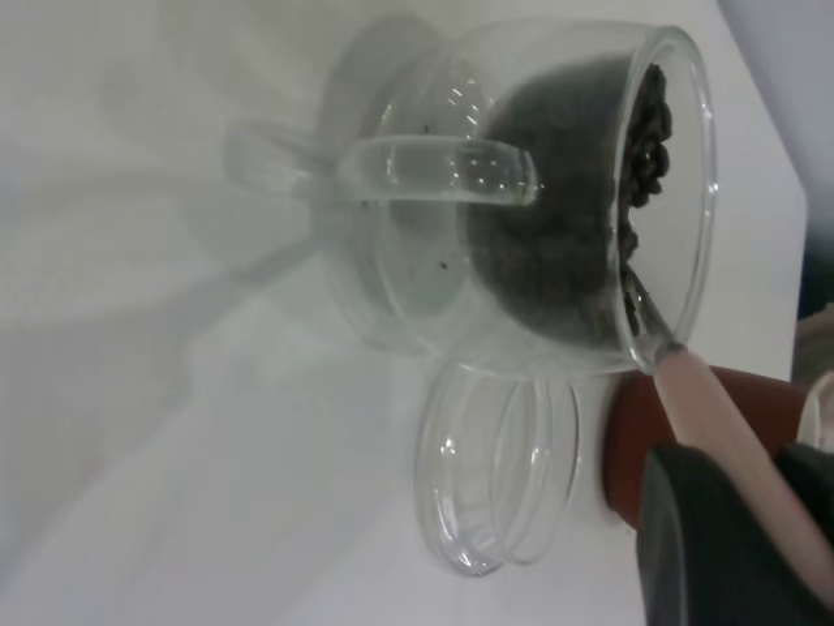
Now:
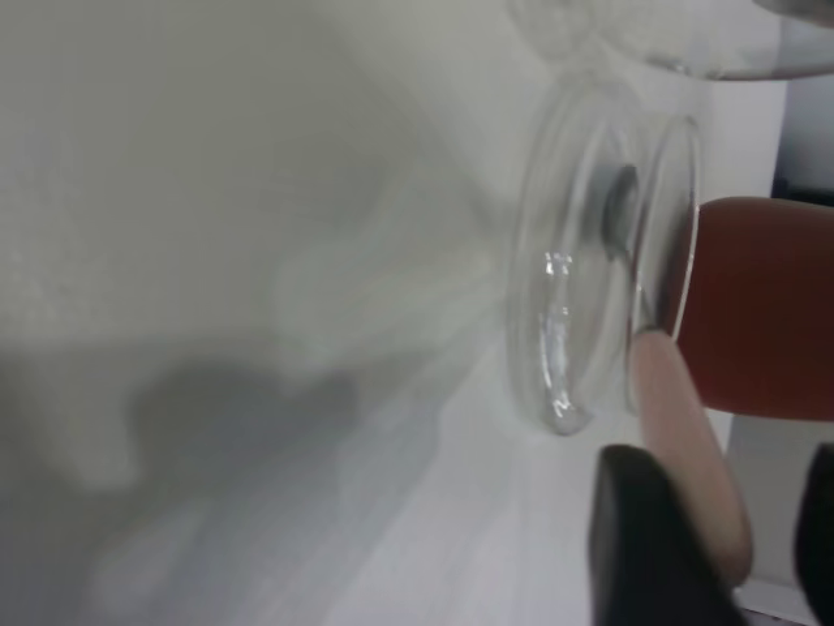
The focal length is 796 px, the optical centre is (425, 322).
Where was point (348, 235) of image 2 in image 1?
[258, 514]
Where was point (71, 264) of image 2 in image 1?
[89, 584]
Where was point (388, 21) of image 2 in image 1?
[279, 392]
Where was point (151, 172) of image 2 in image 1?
[129, 529]
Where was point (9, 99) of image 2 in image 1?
[60, 526]
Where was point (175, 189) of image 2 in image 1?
[142, 532]
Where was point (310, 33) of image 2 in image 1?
[222, 424]
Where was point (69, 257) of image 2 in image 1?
[88, 581]
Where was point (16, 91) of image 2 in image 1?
[63, 522]
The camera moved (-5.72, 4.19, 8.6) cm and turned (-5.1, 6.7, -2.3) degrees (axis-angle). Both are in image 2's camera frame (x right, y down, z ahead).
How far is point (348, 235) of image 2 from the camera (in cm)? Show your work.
Same point in image 1: (258, 514)
Lens distortion: small
With the camera's turn undone = (258, 514) rotated by (5.1, -6.7, 2.3) degrees = (155, 437)
Parallax in y = 437 − 235 = 202 px
Pixels from centre = 437 − 322 = 115 px
Depth = (focal length × move down − pixels from centre × move ahead) ÷ parallax = (796 × 4.19 − 115 × 8.6) ÷ 202 = (3335.24 − 989) ÷ 202 = 2346.24 ÷ 202 = 11.6 cm
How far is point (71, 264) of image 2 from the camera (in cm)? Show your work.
Same point in image 1: (89, 584)
Lens distortion: small
With the camera's turn undone = (89, 584) rotated by (5.1, -6.7, 2.3) degrees = (-26, 505)
Parallax in y = 505 − 264 = 241 px
Pixels from centre = 505 − 322 = 183 px
Depth = (focal length × move down − pixels from centre × move ahead) ÷ parallax = (796 × 4.19 − 183 × 8.6) ÷ 241 = (3335.24 − 1573.8) ÷ 241 = 1761.44 ÷ 241 = 7.3 cm
